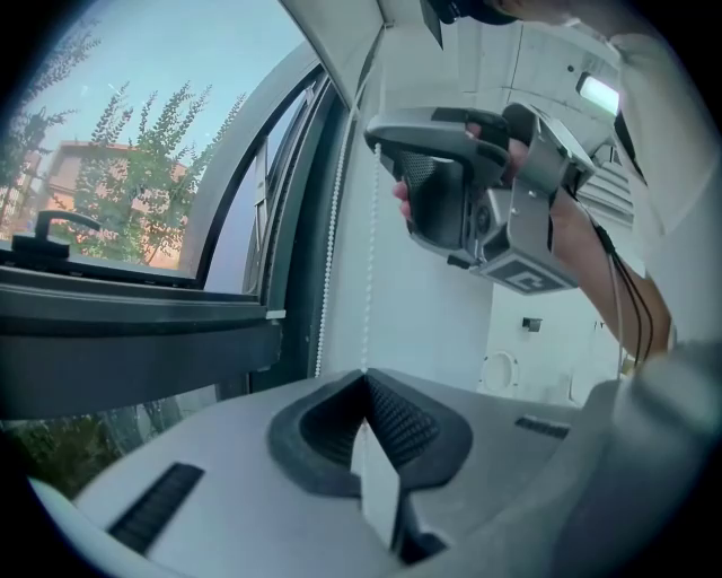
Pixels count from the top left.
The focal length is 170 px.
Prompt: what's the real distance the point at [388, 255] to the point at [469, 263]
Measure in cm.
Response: 12.1 centimetres

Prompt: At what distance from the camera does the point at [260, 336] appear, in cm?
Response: 20.1 centimetres

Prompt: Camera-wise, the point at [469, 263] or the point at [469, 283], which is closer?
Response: the point at [469, 263]

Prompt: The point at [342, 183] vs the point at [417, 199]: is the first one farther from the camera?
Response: yes

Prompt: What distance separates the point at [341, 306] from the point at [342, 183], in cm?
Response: 20.6 centimetres

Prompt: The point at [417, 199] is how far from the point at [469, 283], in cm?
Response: 13.5 centimetres

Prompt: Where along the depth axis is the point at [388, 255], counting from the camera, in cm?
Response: 23.5 centimetres

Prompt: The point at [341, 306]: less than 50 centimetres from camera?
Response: yes

